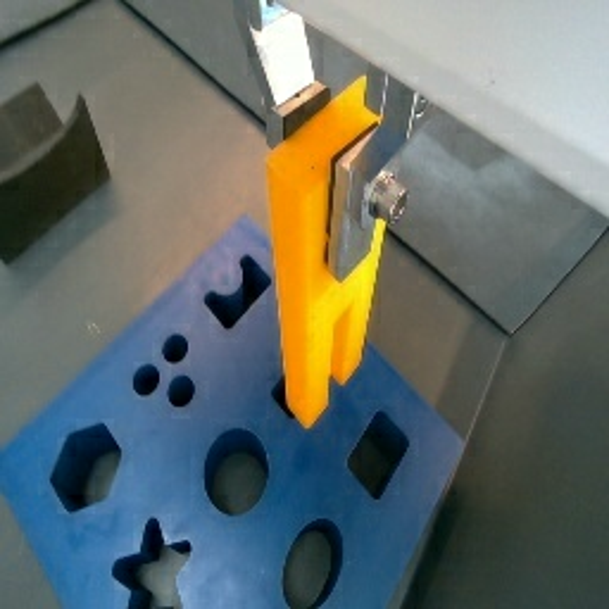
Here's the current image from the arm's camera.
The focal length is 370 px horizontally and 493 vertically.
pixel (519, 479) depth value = 25.0 centimetres
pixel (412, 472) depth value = 25.9 centimetres
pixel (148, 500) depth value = 23.7 centimetres
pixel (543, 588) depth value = 19.3 centimetres
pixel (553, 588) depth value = 18.9 centimetres
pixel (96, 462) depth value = 28.3 centimetres
